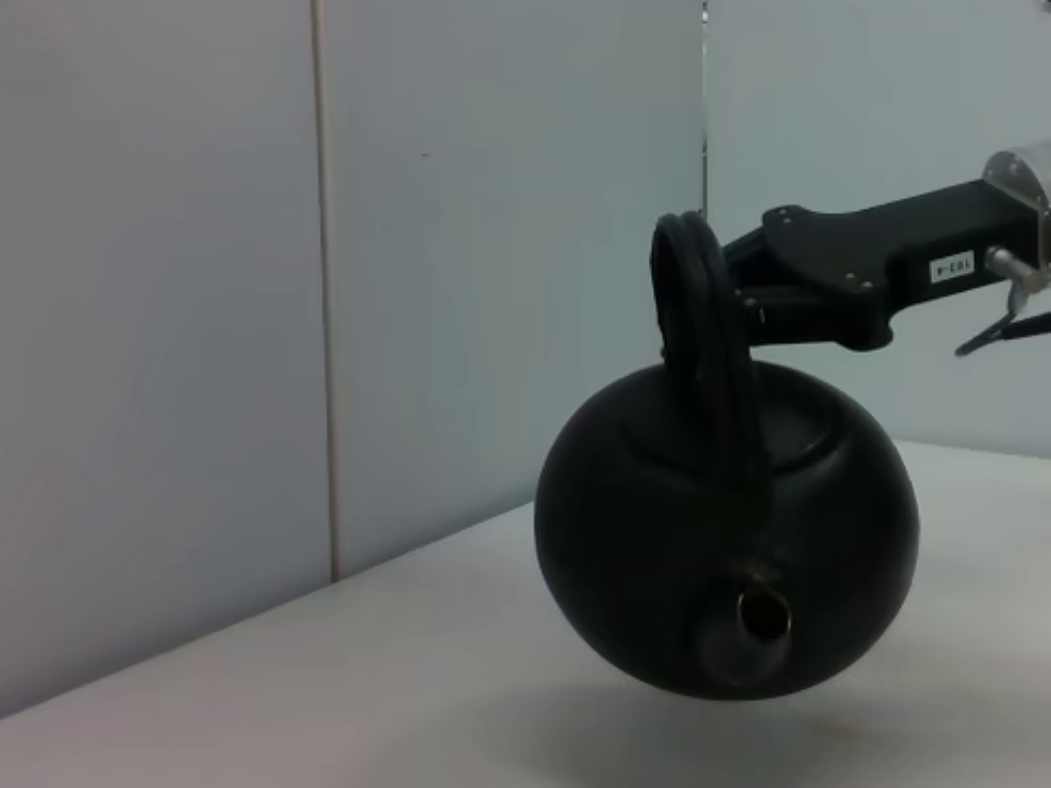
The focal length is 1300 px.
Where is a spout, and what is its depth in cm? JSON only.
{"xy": [746, 626], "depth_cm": 38.2}
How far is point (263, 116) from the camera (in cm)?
58.6
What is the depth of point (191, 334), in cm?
56.0
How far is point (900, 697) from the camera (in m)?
0.50
